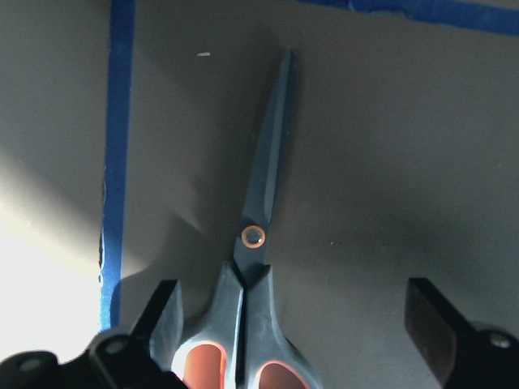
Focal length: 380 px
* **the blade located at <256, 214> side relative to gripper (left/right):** left
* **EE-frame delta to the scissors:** left 2.5 centimeters, down 3.8 centimeters, forward 1.2 centimeters
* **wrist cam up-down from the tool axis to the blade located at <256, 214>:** up 2.6 centimeters
